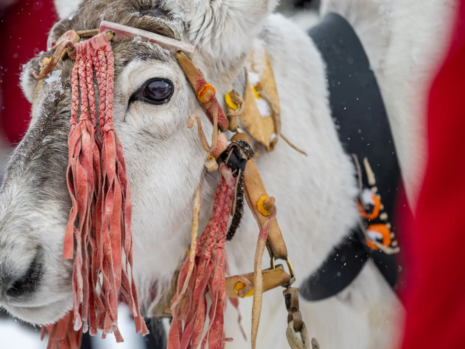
camera-to-tan leather tab at (x=254, y=199) distance (m)	0.81
camera-to-point (x=302, y=67) distance (m)	0.95
camera-to-point (x=426, y=39) distance (m)	0.93
camera-to-point (x=194, y=48) distance (m)	0.79
camera-to-point (x=171, y=93) distance (m)	0.79
line length the tan leather tab at (x=254, y=199) to point (x=302, y=67) (m)	0.22
point (x=171, y=93) to point (x=194, y=48) straight line (m)	0.05
